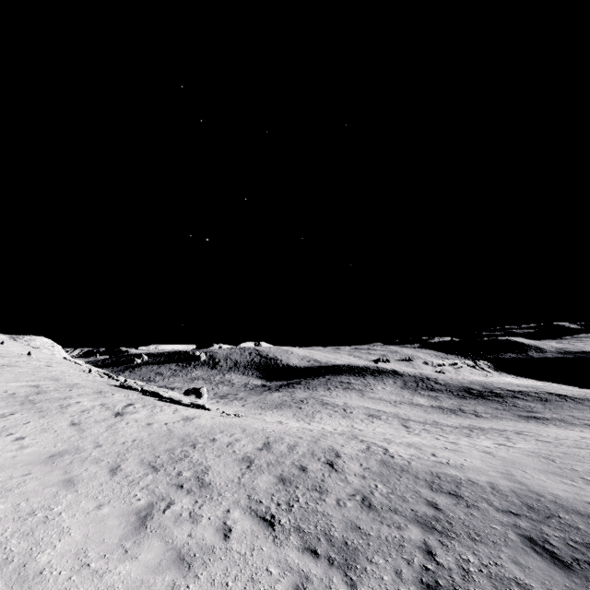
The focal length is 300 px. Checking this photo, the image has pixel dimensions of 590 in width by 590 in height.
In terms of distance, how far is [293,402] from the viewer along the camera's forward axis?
136 feet

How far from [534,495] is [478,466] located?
9.02 feet

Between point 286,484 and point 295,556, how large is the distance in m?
2.96

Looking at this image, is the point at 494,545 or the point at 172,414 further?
the point at 172,414

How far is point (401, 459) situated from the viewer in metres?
11.8

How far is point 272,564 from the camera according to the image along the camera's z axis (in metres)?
5.96

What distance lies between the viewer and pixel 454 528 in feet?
24.4

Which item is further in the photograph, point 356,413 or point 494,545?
point 356,413

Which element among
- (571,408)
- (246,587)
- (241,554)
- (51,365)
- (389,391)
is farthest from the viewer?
(389,391)

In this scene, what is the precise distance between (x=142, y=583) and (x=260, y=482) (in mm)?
4260

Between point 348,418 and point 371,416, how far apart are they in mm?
3750

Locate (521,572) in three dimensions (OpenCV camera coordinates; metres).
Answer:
(4.69, 5.74, 6.11)

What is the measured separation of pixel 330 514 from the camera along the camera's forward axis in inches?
305

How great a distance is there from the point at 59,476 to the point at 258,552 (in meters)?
5.87

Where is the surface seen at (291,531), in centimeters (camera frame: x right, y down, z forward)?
(-8, 562, 701)

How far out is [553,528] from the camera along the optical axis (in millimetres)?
7516

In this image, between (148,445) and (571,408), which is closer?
(148,445)

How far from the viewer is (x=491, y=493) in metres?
9.12

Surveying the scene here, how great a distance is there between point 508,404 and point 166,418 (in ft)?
177

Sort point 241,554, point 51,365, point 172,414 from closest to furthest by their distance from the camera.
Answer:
point 241,554 → point 172,414 → point 51,365

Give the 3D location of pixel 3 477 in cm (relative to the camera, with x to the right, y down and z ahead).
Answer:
(-740, 464, 748)

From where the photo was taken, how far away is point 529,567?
20.5ft

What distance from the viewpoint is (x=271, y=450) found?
1186 centimetres
